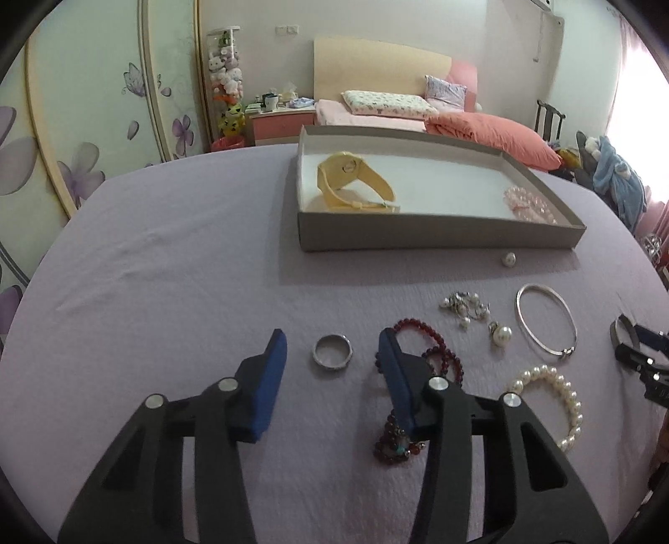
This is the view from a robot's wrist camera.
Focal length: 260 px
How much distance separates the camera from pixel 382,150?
31.7 centimetres.
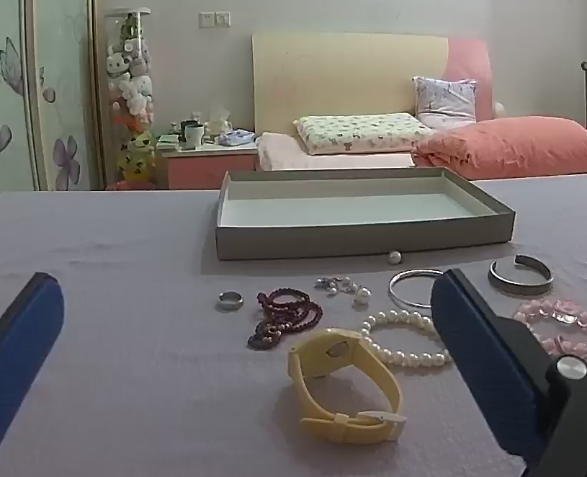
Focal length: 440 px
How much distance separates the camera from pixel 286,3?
218.5 centimetres.
